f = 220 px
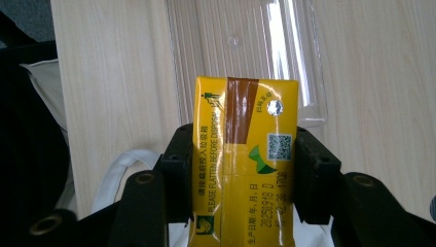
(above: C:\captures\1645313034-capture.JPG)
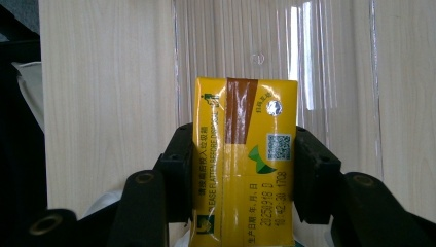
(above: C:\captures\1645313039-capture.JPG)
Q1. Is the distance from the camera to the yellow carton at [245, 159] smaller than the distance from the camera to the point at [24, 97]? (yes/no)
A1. Yes

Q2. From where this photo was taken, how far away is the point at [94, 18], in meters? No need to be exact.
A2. About 0.24 m

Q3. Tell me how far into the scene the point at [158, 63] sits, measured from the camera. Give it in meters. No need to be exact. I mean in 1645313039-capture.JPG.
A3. About 0.24 m

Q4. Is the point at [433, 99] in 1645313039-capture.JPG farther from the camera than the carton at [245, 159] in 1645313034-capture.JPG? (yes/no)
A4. Yes

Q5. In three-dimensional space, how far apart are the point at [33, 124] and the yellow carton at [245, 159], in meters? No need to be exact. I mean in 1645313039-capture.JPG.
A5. About 0.37 m

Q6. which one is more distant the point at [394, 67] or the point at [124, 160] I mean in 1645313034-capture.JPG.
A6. The point at [394, 67]

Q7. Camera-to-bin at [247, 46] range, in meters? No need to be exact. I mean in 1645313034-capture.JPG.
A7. About 0.31 m

